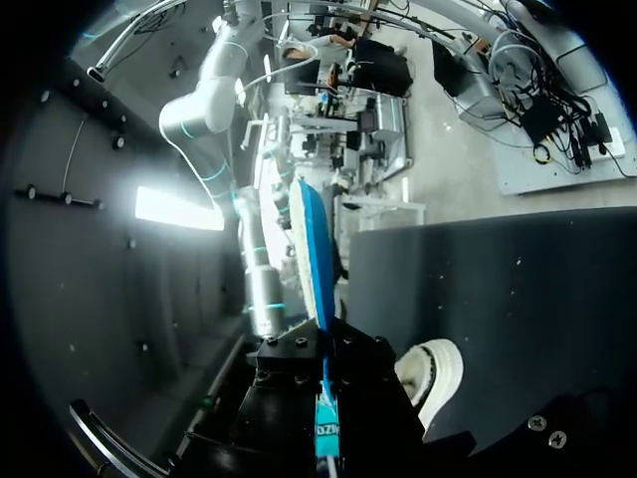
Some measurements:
**Question:** Determine the additional camera distance of the spot at pixel (420,157) over the spot at pixel (462,138). Measure in feet. Tell me briefly.
**Answer:** Something like 1.7 ft.

**Question:** In this picture, how far from the camera is the spot at pixel (366,150)? Measure in feet. Answer in a sentence.
**Answer:** It's 7.0 ft away.

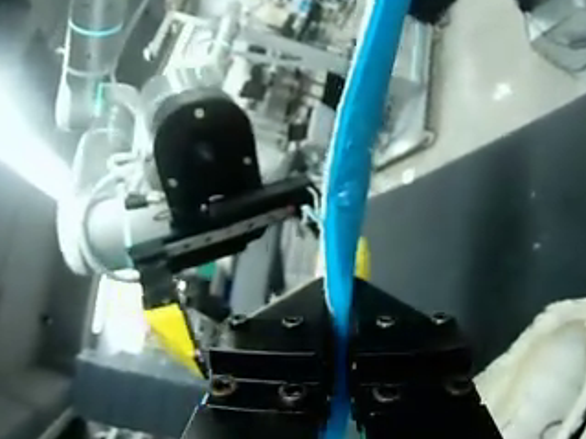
**Question:** Determine the additional camera distance of the spot at pixel (59,395) over the insole at (366,116). Measure in feet. Tell me briefly.
**Answer:** Something like 13.6 ft.

**Question:** In this picture, how far from the camera is the spot at pixel (570,384)? Measure in feet. Answer in a sentence.
**Answer:** It's 0.6 ft away.

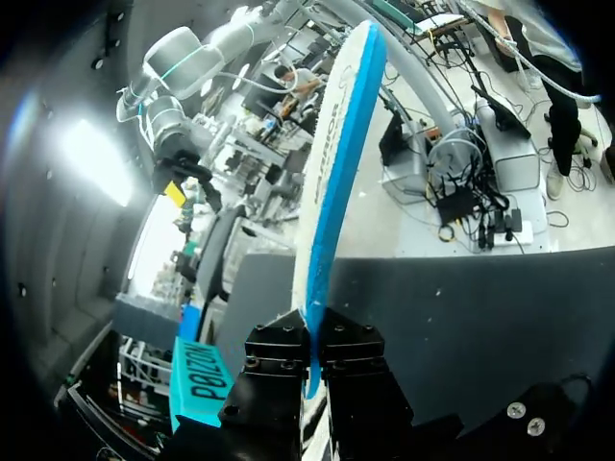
**Question:** Determine the additional camera distance of the spot at pixel (269,147) over the spot at pixel (194,192). Measure in feet. Tell me briefly.
**Answer:** Something like 2.6 ft.

**Question:** In this picture, how far from the camera is the insole at (337,172)? Measure in feet. Answer in a sentence.
**Answer:** It's 0.2 ft away.

